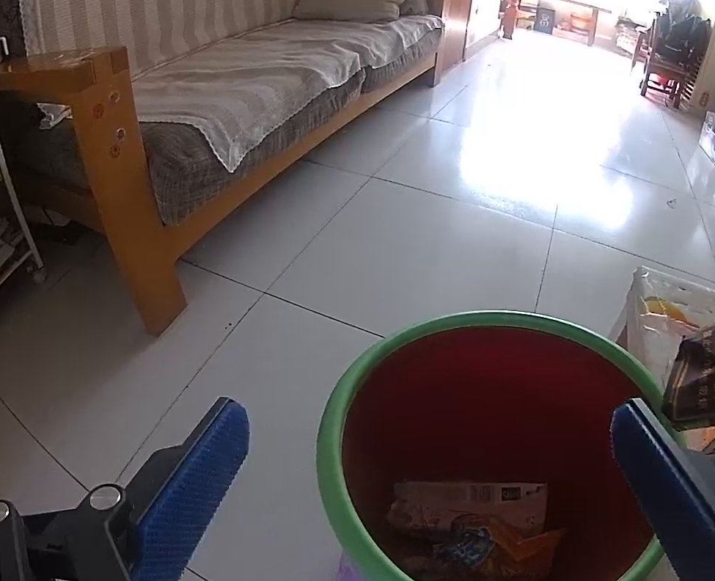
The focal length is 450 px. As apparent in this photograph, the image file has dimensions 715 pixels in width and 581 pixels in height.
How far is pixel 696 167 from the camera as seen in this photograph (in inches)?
65.80

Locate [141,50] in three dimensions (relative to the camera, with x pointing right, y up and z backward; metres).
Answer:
(-0.685, 0.704, -1.118)

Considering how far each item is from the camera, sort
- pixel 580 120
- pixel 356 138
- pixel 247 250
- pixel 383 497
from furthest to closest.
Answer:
pixel 580 120, pixel 356 138, pixel 247 250, pixel 383 497

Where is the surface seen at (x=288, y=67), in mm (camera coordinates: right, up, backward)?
(-194, 564, -1048)

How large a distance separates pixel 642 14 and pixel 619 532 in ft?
15.61

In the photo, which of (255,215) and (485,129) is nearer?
(255,215)

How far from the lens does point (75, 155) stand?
2.759ft

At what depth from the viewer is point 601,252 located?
1.15 meters

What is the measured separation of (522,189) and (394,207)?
17.87 inches

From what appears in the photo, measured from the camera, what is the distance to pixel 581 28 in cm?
364.2

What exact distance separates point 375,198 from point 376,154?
29.8cm

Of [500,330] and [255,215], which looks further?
[255,215]

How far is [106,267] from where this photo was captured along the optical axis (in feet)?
3.56

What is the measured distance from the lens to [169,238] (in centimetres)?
86.9

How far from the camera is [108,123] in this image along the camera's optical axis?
63.3 cm

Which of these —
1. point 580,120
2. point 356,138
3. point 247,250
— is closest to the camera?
point 247,250

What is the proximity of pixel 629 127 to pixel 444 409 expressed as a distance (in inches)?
89.56

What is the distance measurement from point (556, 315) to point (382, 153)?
0.86m

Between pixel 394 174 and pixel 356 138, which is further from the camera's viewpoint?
pixel 356 138

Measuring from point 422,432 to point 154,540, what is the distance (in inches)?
13.93

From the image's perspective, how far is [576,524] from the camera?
341 millimetres

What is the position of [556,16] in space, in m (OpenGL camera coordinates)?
(1.953, 2.858, -3.700)

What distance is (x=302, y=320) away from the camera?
967 millimetres
